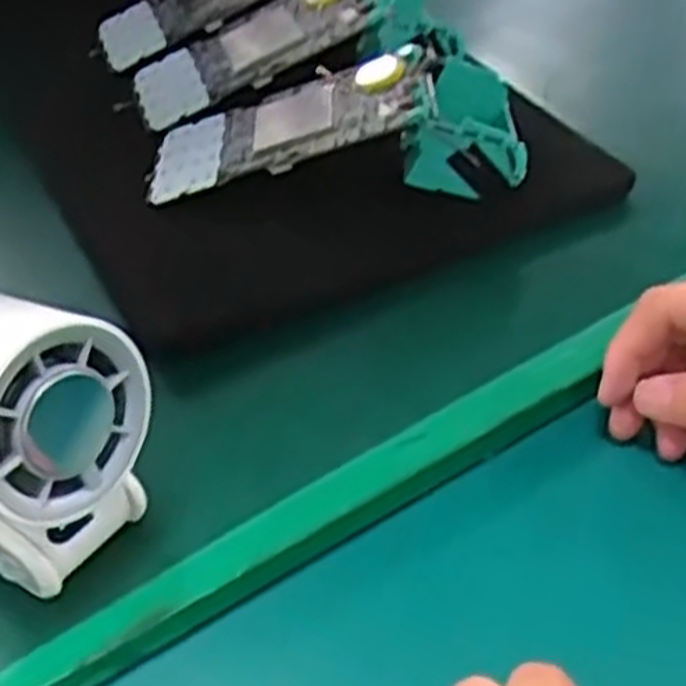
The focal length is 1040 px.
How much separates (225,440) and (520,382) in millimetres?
116

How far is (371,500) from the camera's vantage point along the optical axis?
0.36 metres

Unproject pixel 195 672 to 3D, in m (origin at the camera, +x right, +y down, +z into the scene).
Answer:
(-0.048, 0.106, 0.342)

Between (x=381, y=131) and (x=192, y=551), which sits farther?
(x=381, y=131)

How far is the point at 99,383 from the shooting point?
0.30 meters

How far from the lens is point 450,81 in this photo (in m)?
0.50

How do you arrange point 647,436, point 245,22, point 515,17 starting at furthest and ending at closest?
1. point 515,17
2. point 245,22
3. point 647,436

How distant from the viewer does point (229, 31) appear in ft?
1.89

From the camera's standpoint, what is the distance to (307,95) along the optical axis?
49.0cm

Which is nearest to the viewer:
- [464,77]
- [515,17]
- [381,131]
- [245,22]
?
[381,131]

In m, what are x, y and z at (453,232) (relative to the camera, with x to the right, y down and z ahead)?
(0.051, -0.051, 0.482)

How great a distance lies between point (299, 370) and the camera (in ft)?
1.39

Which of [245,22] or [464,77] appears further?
[245,22]

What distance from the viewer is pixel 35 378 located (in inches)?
11.50

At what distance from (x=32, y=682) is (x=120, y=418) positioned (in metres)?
0.08

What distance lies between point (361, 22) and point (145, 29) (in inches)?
5.55

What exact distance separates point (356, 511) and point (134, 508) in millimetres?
75

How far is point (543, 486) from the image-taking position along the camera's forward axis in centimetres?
39.4

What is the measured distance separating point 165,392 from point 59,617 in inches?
3.99

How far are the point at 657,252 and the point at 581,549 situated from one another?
16.2 cm

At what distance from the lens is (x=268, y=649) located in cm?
35.0

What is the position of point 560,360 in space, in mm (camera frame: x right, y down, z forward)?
(87, 7, 418)

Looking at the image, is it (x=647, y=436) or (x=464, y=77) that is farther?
(x=464, y=77)
